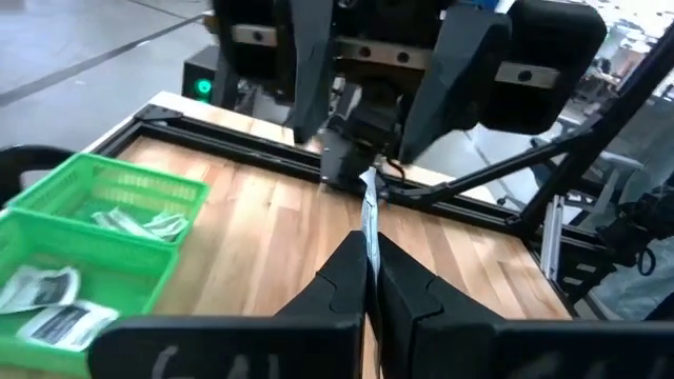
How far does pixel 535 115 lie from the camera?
179 mm

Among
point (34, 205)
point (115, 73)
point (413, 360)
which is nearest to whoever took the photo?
point (413, 360)

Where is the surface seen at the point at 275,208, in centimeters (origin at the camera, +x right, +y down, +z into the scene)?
(-10.0, 2.5, 53.4)

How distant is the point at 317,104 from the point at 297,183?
0.48 m

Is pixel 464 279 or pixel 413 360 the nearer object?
pixel 413 360

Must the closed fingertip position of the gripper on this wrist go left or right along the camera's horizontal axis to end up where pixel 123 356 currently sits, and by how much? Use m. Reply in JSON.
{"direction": "left", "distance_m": 0.032}

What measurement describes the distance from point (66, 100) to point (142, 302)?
100.23 inches

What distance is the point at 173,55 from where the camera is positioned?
3.39 m

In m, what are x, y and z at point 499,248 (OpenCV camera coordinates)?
(0.309, 0.108, 0.656)

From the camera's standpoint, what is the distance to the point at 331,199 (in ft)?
1.99

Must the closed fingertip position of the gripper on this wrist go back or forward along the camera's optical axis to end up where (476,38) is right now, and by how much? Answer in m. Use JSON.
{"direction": "forward", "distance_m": 0.034}

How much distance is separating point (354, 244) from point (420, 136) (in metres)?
0.06

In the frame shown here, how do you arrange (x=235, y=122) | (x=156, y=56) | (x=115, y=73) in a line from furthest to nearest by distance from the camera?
1. (x=156, y=56)
2. (x=115, y=73)
3. (x=235, y=122)

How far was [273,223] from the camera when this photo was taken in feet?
1.66

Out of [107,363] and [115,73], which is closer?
[107,363]

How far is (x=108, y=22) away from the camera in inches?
134.56

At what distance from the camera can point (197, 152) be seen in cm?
59.3

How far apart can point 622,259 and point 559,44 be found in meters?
0.83

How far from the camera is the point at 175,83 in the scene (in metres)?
2.88

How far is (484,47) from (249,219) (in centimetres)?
41.3

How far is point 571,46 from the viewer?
155 mm

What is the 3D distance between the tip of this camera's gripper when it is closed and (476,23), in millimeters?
110

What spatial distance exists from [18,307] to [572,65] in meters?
0.44

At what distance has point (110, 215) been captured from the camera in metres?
0.41

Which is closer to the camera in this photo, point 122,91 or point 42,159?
point 42,159

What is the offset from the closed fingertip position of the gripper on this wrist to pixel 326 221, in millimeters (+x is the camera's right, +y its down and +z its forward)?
(-30, 27, 440)

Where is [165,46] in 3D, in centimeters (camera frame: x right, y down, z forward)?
(-179.9, -151.6, 351.2)
